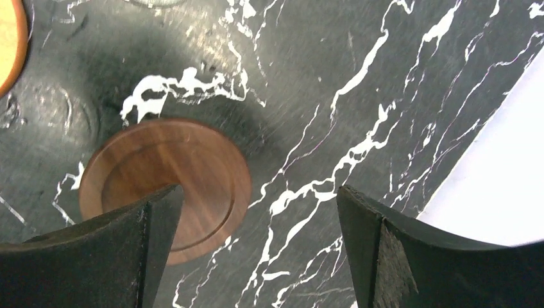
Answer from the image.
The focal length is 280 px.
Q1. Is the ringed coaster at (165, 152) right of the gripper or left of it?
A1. I'm going with left.

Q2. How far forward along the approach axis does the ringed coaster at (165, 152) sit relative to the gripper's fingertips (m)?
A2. Around 0.012 meters forward.

